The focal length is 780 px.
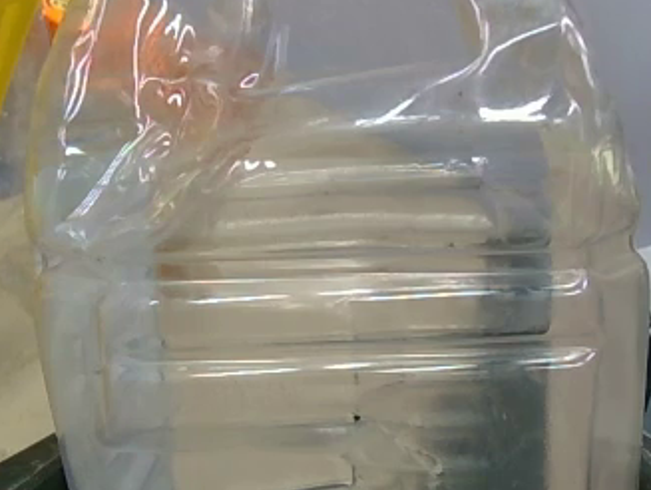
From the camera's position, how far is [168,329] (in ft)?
0.304

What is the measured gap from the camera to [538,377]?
9.2 centimetres

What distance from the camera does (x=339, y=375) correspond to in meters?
0.092

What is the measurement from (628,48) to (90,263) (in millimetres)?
697

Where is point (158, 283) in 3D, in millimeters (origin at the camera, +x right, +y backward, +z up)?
(-19, -92, -5)

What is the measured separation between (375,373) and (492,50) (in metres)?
0.041

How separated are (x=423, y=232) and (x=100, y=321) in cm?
4.0

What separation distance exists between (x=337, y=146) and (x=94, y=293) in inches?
1.31

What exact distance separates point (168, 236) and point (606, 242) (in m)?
0.052

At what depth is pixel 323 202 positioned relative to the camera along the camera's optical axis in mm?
92

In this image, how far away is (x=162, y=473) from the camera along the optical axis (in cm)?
9.5

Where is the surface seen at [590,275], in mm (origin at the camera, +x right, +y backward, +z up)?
(32, -91, -4)

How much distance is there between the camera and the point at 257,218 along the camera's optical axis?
92 millimetres

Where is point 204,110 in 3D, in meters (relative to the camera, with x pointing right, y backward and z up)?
(-0.014, -0.095, 0.016)

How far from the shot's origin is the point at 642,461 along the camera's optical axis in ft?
0.347

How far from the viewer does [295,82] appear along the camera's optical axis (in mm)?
95

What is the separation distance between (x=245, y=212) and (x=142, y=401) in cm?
2.6

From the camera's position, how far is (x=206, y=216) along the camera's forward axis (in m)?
0.092
